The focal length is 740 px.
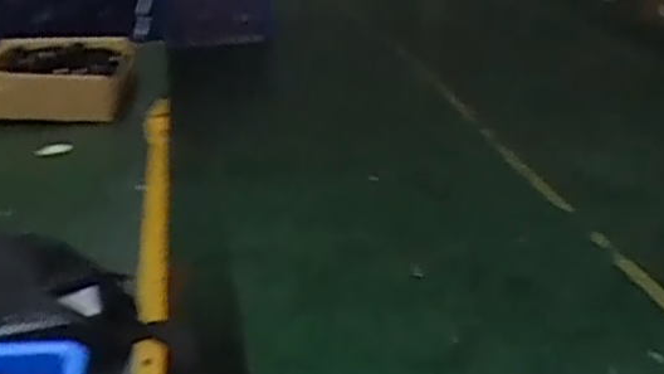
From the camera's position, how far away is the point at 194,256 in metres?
2.119

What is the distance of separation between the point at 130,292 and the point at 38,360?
0.429 feet

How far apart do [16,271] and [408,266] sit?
1435 millimetres

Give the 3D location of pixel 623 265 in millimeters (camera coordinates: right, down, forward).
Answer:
(725, 194, 1876)

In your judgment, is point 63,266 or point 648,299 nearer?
point 63,266

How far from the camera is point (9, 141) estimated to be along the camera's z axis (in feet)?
2.976

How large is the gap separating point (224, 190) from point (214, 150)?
0.127 meters

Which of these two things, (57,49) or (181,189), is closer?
(57,49)

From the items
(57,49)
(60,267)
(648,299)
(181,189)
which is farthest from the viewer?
(181,189)

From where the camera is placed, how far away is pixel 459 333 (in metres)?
1.854

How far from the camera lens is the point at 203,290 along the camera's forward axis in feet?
5.596

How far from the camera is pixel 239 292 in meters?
1.752

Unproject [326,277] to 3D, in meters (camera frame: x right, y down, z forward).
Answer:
(-0.014, 0.220, 1.810)

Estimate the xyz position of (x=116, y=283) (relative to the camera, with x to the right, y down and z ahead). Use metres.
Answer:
(-0.176, 0.079, 0.602)

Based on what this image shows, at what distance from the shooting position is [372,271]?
6.322ft

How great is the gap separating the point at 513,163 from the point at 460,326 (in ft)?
3.171

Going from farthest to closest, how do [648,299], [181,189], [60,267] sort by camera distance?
[181,189] → [648,299] → [60,267]

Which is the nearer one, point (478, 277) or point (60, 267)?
point (60, 267)

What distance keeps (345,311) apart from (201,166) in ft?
1.745

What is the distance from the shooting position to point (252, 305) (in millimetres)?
1756

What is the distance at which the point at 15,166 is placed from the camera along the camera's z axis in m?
0.914

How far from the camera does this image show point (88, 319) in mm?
551

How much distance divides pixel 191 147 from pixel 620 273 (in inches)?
44.49
